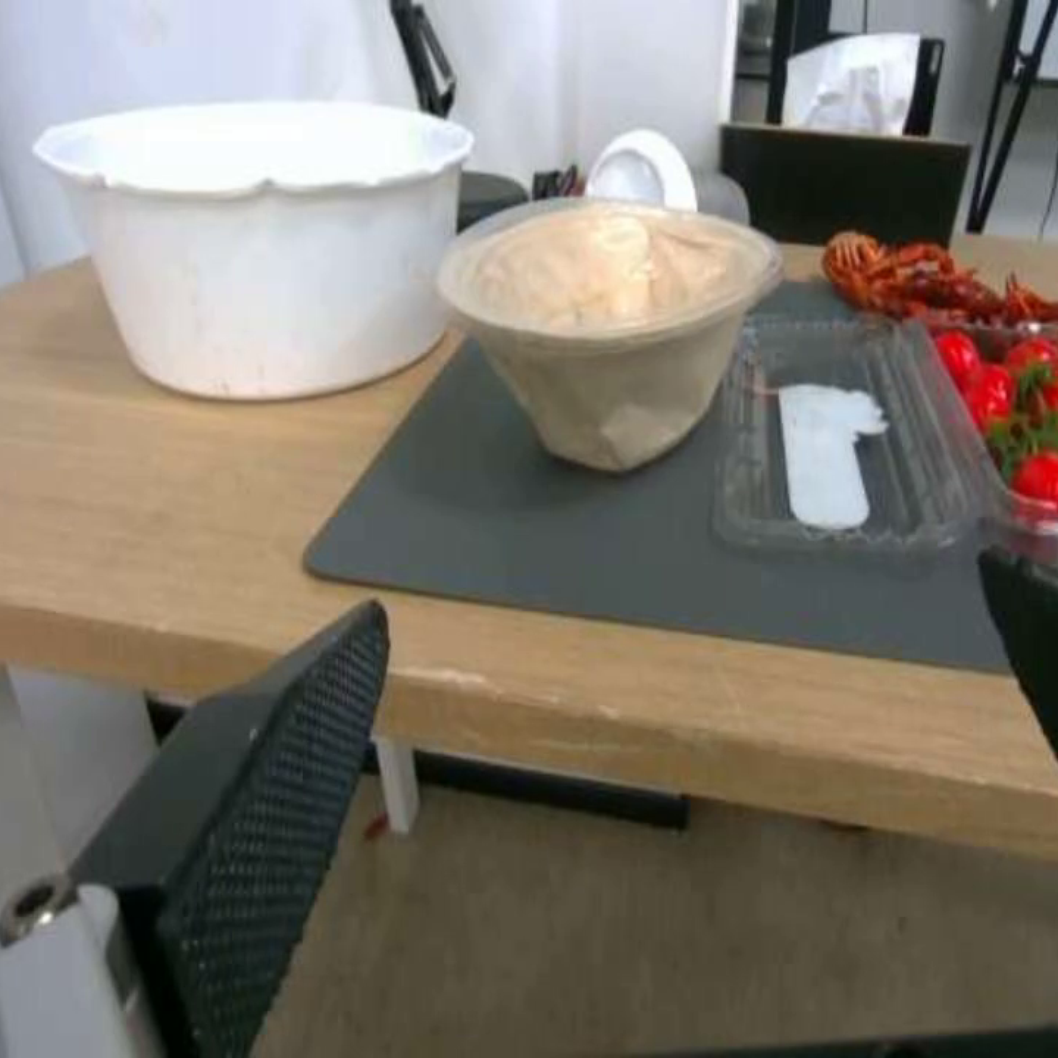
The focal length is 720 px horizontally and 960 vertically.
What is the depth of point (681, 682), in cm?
24.1
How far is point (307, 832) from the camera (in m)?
0.094
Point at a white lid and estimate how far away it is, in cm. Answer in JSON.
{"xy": [642, 166], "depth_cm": 48.4}
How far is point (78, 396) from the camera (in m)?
0.389
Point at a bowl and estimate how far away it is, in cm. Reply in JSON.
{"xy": [269, 237], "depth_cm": 34.4}
